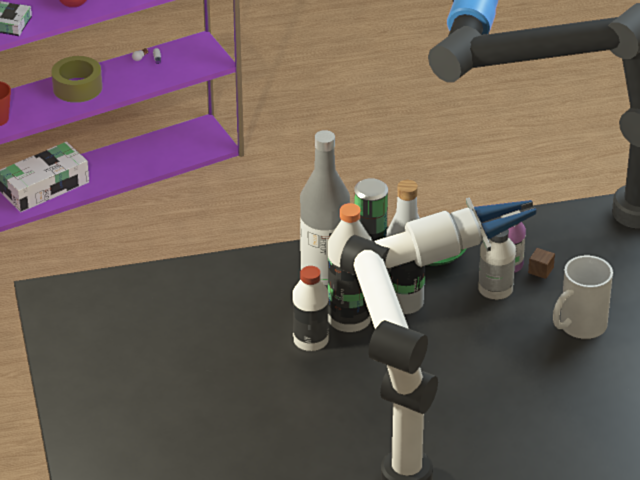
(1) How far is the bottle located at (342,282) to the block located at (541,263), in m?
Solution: 0.3 meters
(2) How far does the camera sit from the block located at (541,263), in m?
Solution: 3.7 meters
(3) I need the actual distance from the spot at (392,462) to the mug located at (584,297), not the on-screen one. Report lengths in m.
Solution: 0.4 meters
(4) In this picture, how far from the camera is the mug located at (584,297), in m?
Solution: 3.5 meters
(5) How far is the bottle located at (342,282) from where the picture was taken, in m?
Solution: 3.5 meters
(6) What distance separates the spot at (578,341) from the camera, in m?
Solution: 3.6 meters
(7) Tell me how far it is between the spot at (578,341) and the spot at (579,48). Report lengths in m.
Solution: 0.5 meters
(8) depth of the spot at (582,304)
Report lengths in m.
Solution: 3.5 meters
